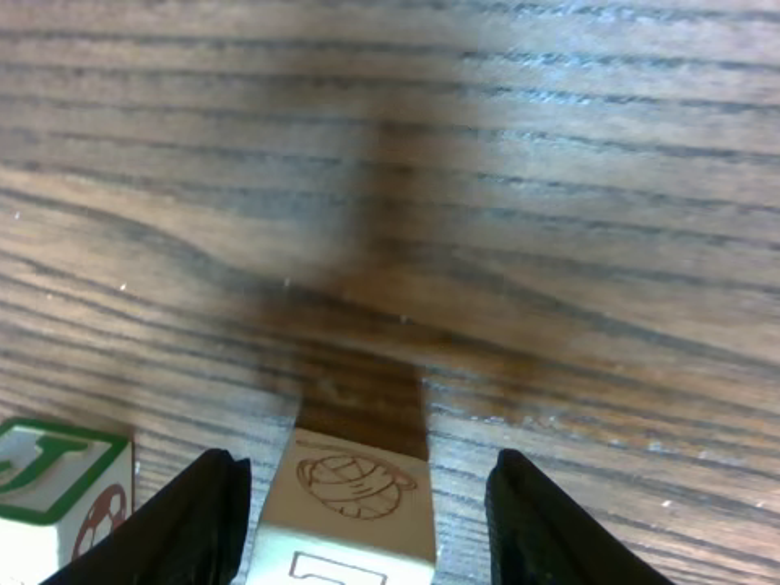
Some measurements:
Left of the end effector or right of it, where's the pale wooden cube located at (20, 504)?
The answer is left.

